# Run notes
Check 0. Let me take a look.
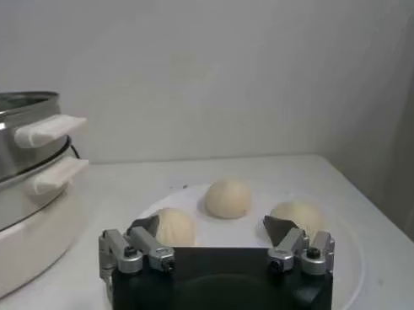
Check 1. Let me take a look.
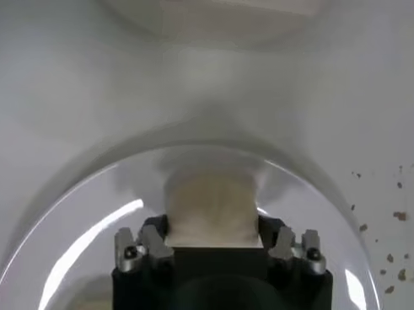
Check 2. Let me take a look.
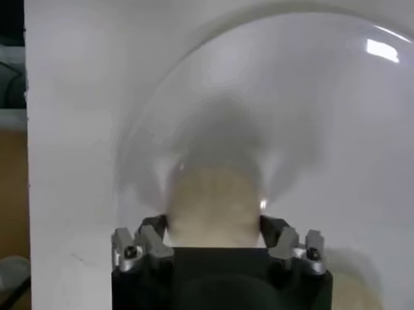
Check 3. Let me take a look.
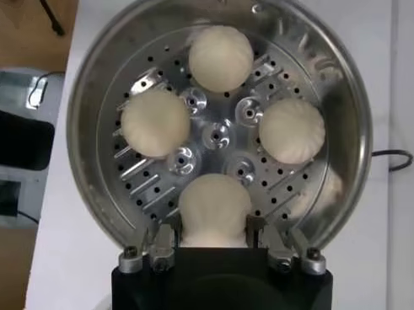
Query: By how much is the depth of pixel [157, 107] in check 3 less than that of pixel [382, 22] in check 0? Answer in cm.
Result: 32.3 centimeters
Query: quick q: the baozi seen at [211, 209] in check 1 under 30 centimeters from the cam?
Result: yep
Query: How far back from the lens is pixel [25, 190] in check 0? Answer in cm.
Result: 32.1 centimeters
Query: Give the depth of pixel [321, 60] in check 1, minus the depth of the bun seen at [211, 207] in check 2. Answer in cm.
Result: 3.9 centimeters
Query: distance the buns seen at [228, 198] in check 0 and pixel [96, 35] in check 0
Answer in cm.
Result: 47.5 centimeters
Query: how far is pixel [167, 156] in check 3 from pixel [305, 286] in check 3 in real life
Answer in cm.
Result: 21.9 centimeters
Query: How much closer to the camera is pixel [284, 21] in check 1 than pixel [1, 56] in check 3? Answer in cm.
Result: 93.9 centimeters
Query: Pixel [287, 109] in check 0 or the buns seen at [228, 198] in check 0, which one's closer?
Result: the buns seen at [228, 198] in check 0
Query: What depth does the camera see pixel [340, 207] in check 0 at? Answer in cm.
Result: 51.5 centimeters
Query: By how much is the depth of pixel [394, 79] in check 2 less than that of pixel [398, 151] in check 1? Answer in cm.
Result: 4.3 centimeters
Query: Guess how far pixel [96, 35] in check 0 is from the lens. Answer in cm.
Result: 61.9 centimeters
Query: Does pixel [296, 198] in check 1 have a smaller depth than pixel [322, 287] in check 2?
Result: nope
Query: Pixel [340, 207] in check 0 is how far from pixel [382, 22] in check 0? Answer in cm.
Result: 42.0 centimeters
